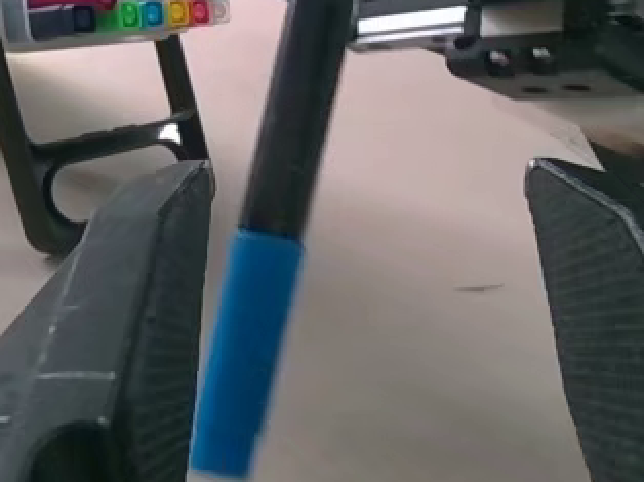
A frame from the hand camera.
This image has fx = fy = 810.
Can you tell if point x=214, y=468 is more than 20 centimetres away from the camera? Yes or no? no
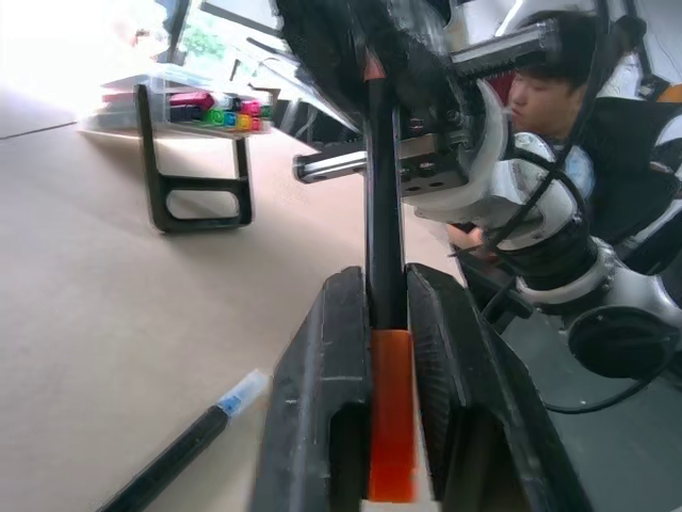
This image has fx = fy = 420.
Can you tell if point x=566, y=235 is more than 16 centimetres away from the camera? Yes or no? yes
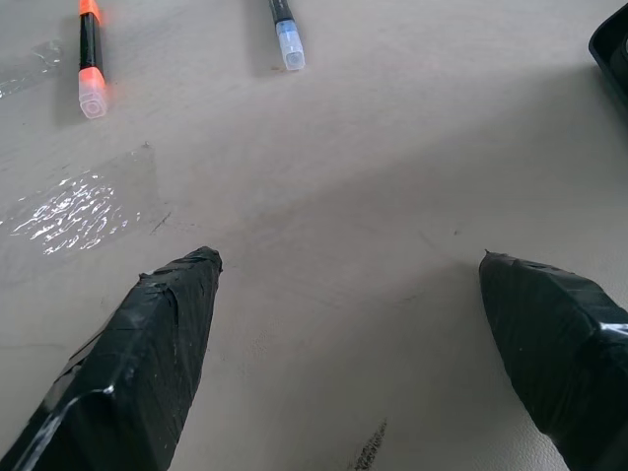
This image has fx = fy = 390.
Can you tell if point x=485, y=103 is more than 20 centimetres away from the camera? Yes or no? no
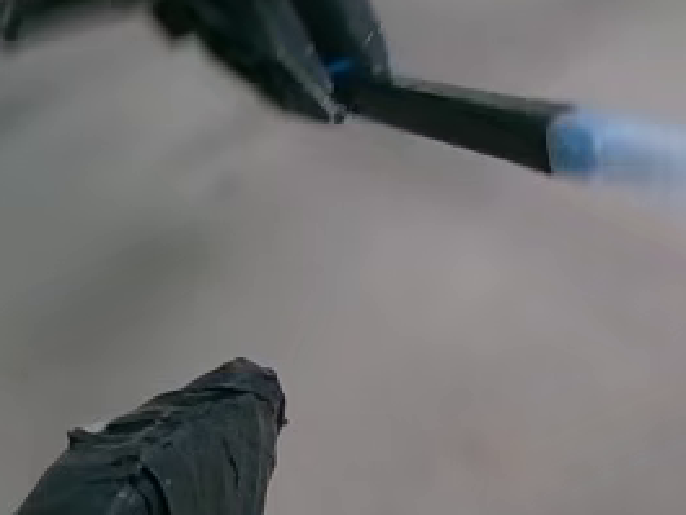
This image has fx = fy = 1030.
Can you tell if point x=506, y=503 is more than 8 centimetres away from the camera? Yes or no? yes
